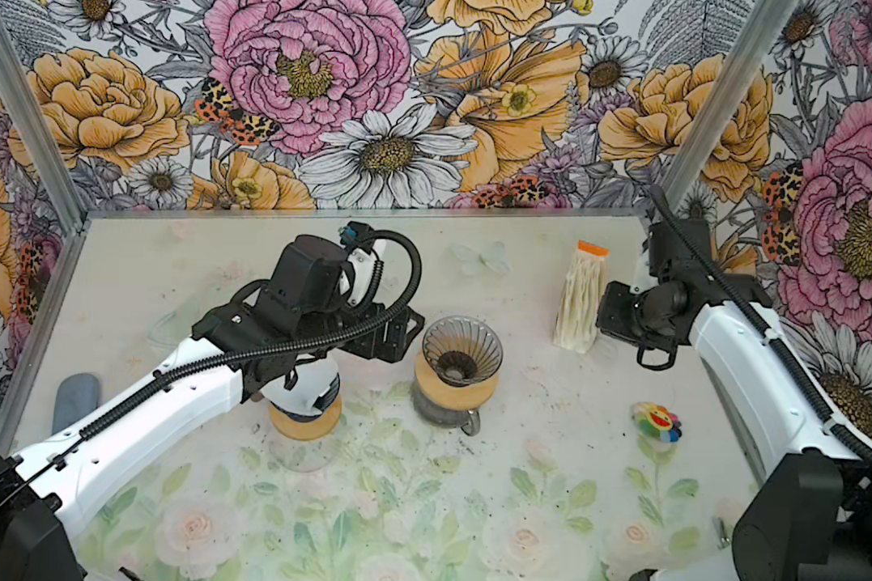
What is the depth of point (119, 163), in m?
1.185
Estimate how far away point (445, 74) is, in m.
1.045
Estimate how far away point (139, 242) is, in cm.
120.1
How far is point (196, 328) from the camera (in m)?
0.560
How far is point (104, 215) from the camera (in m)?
1.272
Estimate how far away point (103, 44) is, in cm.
99.4
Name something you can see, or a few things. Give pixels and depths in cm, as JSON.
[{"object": "grey glass dripper cone", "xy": [467, 352], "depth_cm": 89.7}]
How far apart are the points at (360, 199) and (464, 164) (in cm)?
21.8
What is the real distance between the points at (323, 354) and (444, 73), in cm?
59.3
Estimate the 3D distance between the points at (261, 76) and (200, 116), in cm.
14.0
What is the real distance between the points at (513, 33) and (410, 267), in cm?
58.4
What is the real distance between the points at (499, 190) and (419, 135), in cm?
22.7
